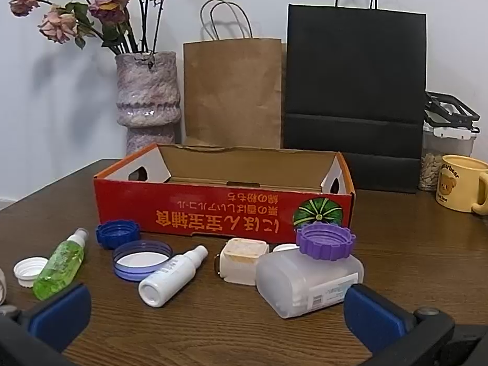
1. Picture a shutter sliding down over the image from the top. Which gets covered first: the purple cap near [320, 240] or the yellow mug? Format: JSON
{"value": "the yellow mug"}
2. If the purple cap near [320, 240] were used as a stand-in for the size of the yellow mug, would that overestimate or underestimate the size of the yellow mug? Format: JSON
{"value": "underestimate"}
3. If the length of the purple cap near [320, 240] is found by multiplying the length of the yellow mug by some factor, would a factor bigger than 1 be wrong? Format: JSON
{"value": "yes"}
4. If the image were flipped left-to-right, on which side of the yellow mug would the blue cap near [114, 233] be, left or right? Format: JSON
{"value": "right"}
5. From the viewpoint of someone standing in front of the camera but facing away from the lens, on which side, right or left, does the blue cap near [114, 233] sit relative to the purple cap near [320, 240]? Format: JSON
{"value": "left"}
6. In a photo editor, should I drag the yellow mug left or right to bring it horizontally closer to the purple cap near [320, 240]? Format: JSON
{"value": "left"}
